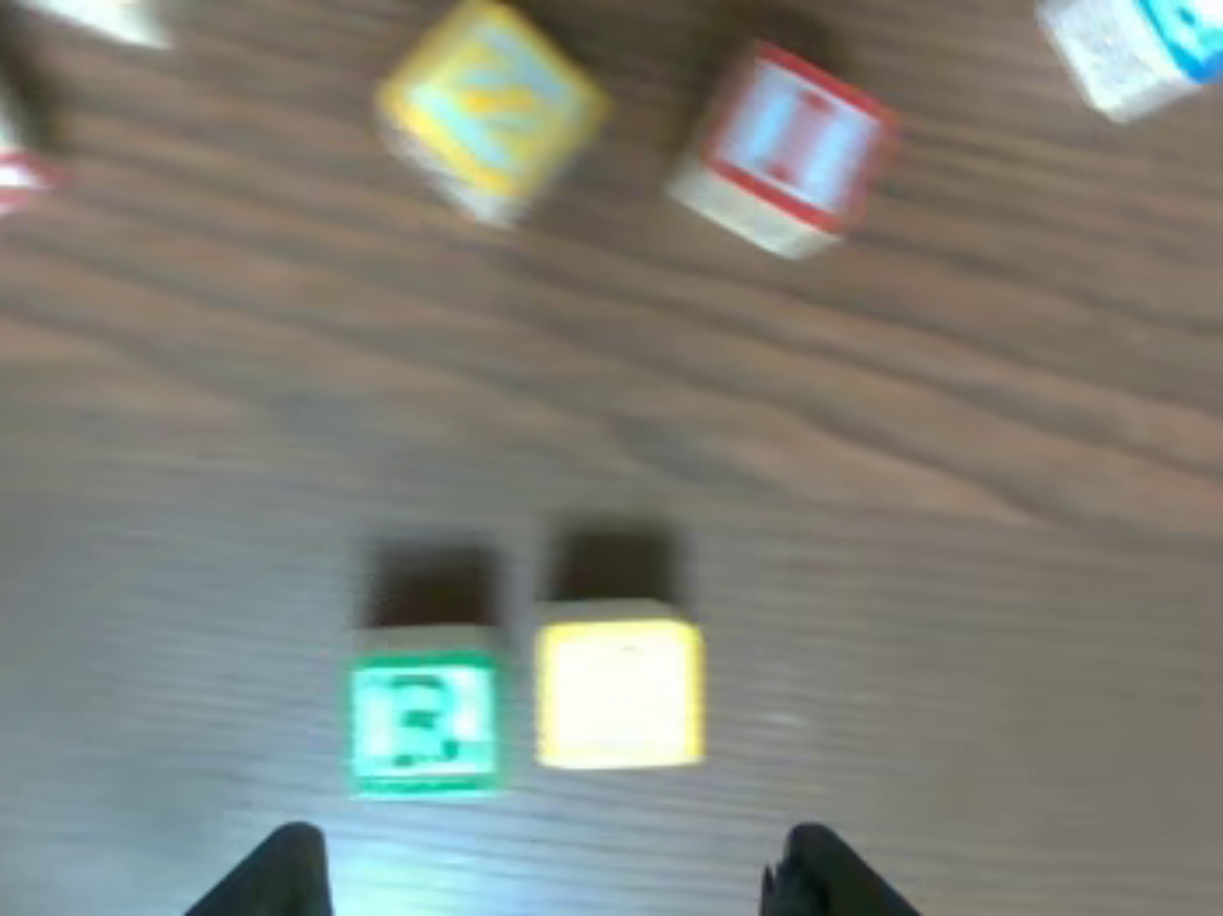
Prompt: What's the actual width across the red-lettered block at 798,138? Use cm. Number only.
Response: 3.5

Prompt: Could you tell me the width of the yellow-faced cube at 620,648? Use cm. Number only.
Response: 3.3

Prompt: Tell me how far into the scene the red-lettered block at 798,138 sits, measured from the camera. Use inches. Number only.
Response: 9.1

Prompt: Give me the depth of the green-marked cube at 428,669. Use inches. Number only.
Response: 9.1

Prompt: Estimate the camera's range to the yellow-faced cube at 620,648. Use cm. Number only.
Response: 23.3

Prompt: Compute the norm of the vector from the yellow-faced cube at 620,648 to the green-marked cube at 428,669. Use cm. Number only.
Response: 3.9

